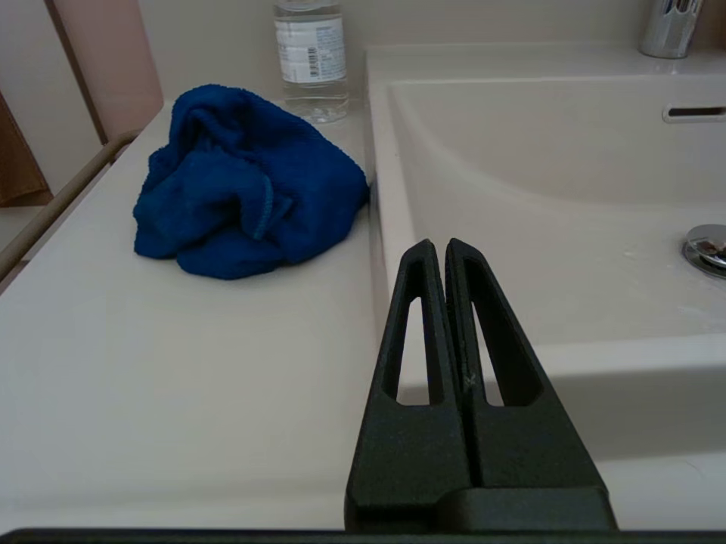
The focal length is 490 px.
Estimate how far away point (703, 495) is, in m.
0.197
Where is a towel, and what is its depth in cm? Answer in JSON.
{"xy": [245, 185], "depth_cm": 26.2}
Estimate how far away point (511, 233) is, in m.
0.440
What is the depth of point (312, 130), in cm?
32.2
